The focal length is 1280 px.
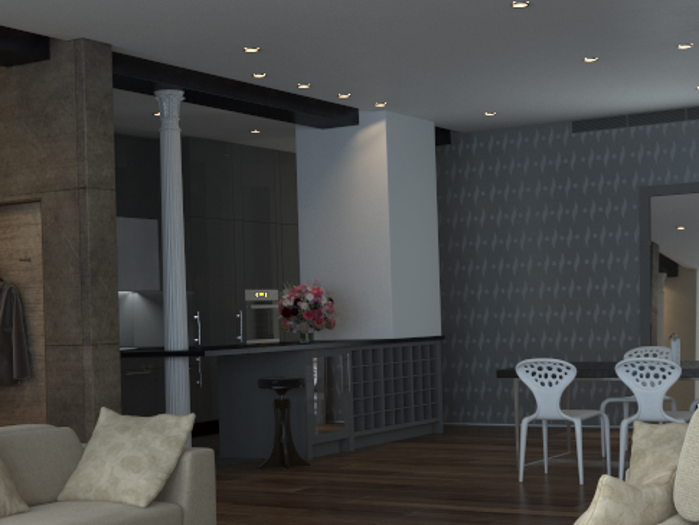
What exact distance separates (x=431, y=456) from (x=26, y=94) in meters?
4.26

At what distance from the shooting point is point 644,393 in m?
8.13

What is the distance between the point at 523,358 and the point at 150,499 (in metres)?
7.84

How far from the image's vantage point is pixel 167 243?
963 cm

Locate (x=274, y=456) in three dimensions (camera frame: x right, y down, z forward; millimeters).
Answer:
(-579, 1499, 9854)

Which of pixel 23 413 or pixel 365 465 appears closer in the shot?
pixel 23 413

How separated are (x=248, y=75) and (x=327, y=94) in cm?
110

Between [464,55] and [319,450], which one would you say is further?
[319,450]

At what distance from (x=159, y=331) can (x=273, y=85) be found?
3679 mm

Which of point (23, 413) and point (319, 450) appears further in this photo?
point (319, 450)

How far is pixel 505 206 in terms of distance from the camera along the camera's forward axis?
1291cm

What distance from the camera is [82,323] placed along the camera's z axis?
27.0 feet

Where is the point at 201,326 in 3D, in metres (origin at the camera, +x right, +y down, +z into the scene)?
(-1.48, 0.64, 12.75)

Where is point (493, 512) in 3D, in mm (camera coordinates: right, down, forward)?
(827, 1436, 7302)

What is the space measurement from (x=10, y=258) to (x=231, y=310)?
4.62 metres

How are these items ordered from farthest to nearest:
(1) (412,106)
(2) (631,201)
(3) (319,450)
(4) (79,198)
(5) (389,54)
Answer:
(2) (631,201), (1) (412,106), (3) (319,450), (5) (389,54), (4) (79,198)

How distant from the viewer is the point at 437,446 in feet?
36.2

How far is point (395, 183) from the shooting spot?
1165 cm

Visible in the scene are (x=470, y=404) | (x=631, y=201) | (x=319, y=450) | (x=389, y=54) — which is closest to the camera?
(x=389, y=54)

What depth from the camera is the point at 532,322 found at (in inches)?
501

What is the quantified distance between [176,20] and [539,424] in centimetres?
642

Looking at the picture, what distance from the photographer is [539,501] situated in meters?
7.68

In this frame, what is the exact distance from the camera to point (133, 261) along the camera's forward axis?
12.6 metres
